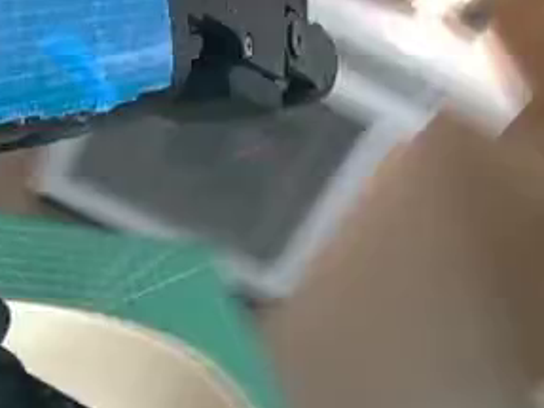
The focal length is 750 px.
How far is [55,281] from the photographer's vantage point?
42.6cm

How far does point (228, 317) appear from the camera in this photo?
18.70 inches

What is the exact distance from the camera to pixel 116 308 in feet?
1.417

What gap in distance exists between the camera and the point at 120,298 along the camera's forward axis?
0.442 meters

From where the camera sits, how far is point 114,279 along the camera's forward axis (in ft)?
1.485

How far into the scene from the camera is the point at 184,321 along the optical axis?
45.1 cm
